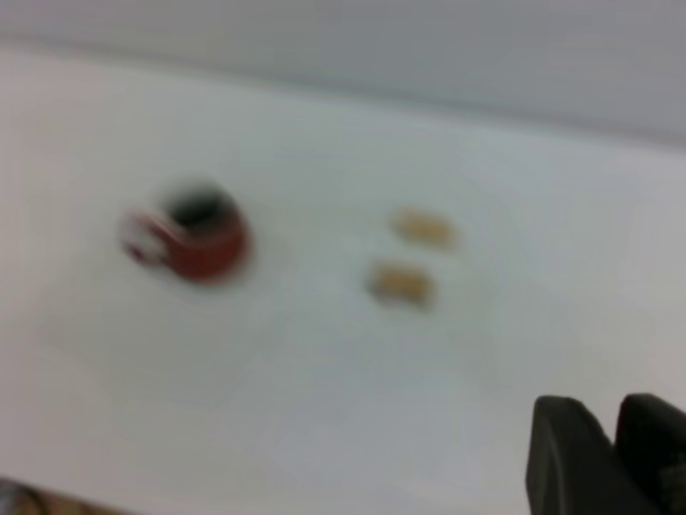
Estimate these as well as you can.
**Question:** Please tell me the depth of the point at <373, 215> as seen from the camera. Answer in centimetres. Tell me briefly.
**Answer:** I'd say 75.7 cm.

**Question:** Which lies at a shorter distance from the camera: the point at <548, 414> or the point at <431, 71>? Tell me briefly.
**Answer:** Pretty sure it's the point at <548, 414>.

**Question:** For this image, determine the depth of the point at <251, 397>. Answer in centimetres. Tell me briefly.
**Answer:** About 61.6 cm.

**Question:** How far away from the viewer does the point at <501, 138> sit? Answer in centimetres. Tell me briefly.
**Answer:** The depth is 83.1 cm.

